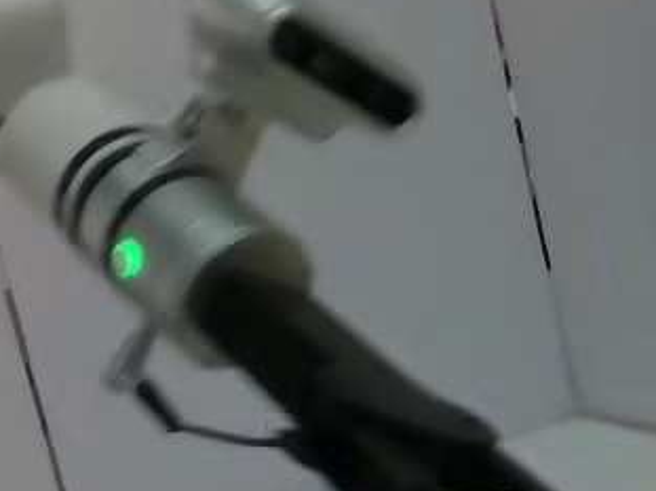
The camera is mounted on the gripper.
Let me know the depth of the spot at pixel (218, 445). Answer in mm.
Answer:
around 953 millimeters
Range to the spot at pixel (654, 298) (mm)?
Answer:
around 897 millimeters
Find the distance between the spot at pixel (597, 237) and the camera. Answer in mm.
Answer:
around 944 millimeters
